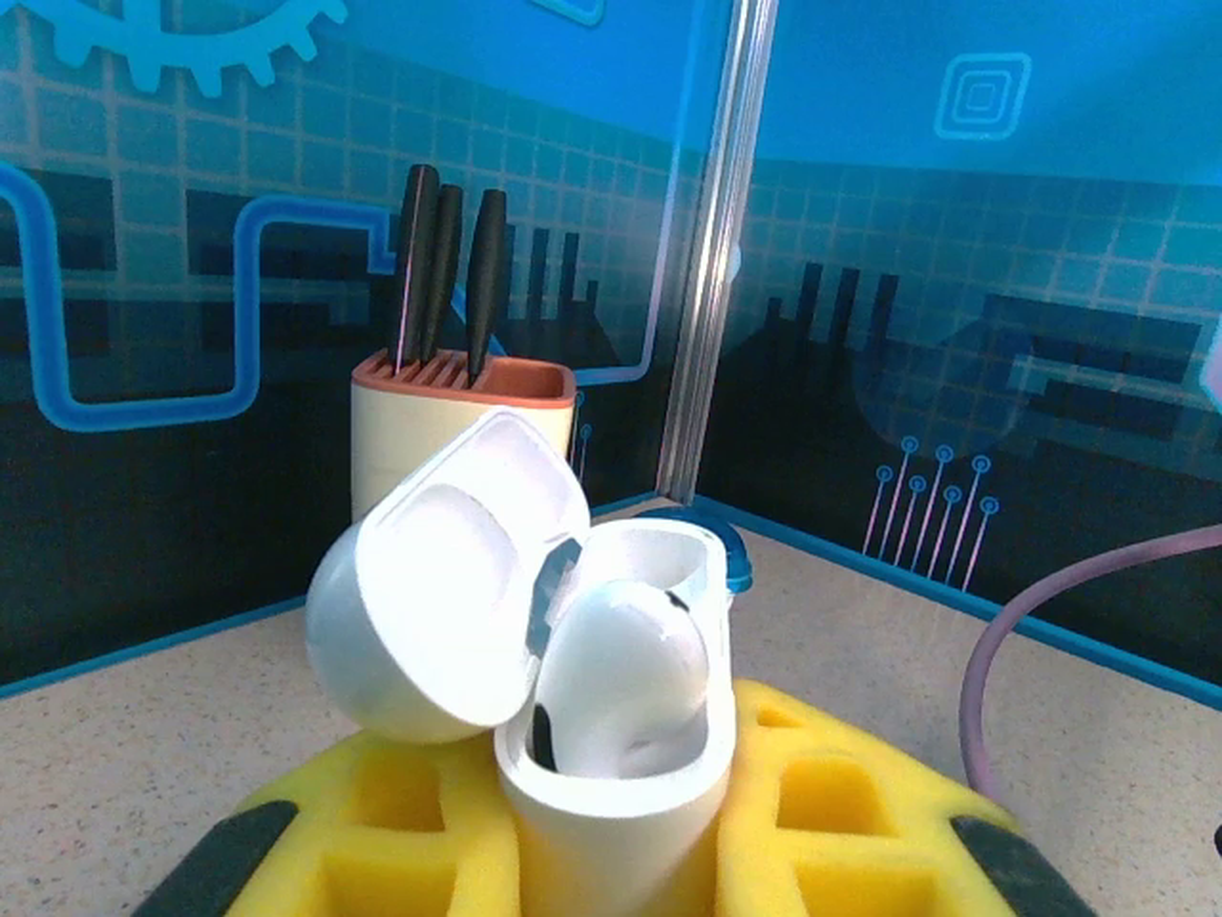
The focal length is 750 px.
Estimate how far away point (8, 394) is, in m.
0.419
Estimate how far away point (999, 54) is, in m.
0.691
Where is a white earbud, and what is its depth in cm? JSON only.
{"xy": [621, 686], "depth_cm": 6.6}
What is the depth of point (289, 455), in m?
0.564
